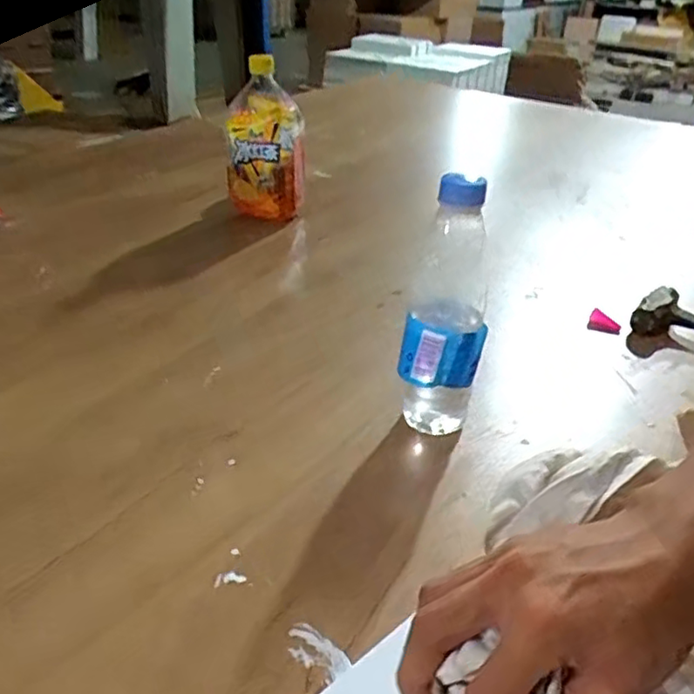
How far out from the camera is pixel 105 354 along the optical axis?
57.4 cm

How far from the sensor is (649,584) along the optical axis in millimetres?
257

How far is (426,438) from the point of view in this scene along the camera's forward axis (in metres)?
0.500

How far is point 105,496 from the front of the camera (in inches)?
16.93

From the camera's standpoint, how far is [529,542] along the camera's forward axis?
0.292 meters

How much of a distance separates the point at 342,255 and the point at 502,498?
498mm

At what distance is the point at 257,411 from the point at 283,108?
0.482m

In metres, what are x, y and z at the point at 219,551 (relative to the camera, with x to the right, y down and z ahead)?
(-0.082, 0.131, 0.400)

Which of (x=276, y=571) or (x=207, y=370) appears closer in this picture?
(x=276, y=571)

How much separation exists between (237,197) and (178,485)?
504 mm

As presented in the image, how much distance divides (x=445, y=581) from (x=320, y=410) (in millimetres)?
254

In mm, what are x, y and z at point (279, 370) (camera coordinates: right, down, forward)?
(-63, 21, 581)

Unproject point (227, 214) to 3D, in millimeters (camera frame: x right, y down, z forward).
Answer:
(-163, -182, 856)

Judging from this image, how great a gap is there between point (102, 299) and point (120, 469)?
257mm

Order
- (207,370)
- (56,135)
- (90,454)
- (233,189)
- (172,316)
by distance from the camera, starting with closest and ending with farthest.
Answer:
(90,454)
(207,370)
(172,316)
(233,189)
(56,135)

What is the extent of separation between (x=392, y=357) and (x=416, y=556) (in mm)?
232

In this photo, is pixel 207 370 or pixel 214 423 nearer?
pixel 214 423

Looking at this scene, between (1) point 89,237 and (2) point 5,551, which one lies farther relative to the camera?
(1) point 89,237

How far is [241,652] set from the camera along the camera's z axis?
1.114 feet

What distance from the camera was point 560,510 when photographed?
0.338 meters

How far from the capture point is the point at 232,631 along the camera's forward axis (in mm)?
350

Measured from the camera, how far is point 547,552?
0.275 metres

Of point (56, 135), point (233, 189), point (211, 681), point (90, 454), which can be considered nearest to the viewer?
point (211, 681)
